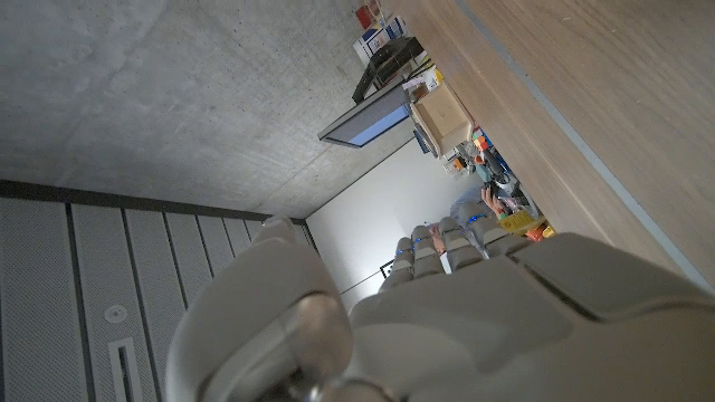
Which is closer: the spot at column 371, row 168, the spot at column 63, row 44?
Between the spot at column 371, row 168 and the spot at column 63, row 44, the one more in the foreground is the spot at column 63, row 44.
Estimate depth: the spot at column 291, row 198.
The range from the camera to the spot at column 291, row 198 is 2264 mm.
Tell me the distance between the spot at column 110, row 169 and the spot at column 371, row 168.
From the spot at column 110, row 169 to the spot at column 371, row 168 it is 1913 mm.
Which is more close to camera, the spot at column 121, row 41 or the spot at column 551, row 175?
For the spot at column 121, row 41 versus the spot at column 551, row 175, closer to the camera is the spot at column 551, row 175.
